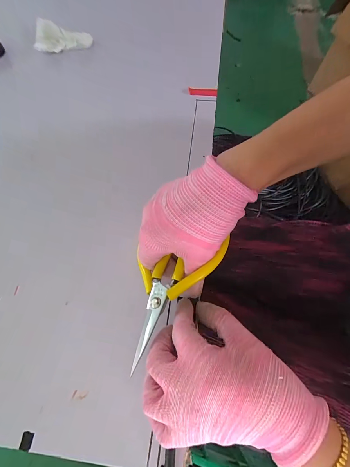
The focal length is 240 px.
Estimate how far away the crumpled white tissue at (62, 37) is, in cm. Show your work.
Edge pixels: (35, 32), (92, 45)
Real size ~ 10.5 cm
Size in pixels = sqrt((92 - 35)**2 + (45 - 32)**2) = 58 px
Distance = focal length * real size / size in pixels = 240 * 10.5 / 58 = 43.4 cm
